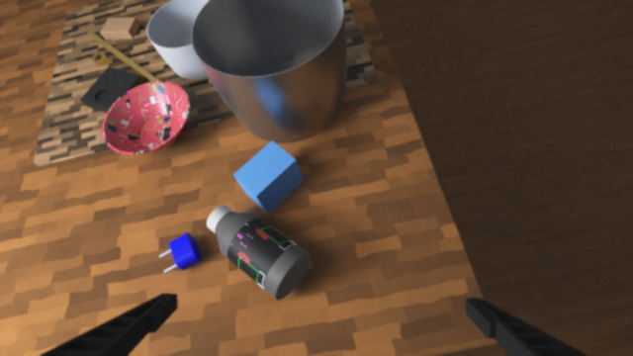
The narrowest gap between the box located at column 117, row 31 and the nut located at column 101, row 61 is 4.0 centimeters.
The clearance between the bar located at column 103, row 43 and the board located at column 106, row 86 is 0.5 centimeters.
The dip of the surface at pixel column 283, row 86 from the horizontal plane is 90°.
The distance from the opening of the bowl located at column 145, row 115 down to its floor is 3.4 centimeters.
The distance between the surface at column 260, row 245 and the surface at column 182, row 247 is 10.0 centimeters.
